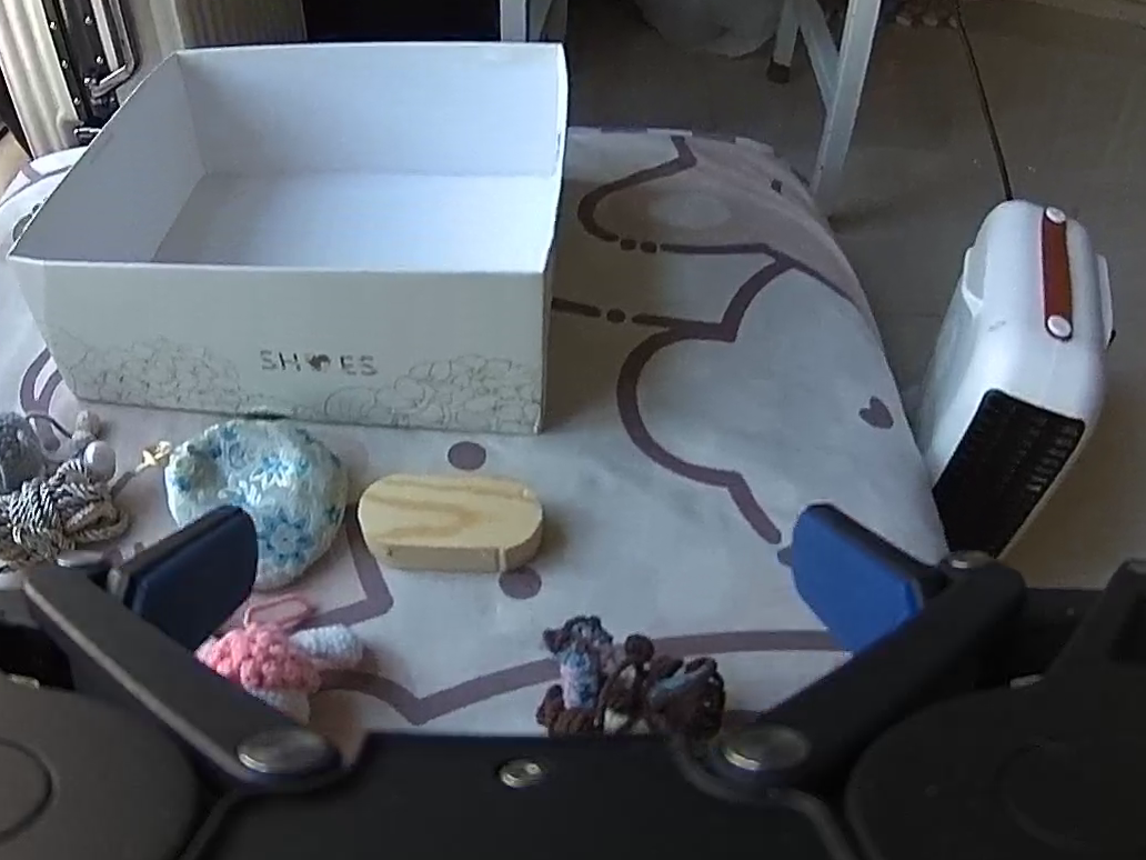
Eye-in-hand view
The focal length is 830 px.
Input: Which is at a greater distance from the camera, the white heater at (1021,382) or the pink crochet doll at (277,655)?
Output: the white heater
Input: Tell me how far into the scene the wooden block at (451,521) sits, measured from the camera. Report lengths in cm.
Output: 39.4 cm
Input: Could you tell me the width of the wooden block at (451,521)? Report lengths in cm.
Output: 4.9 cm
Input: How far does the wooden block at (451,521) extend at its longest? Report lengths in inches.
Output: 3.6 in
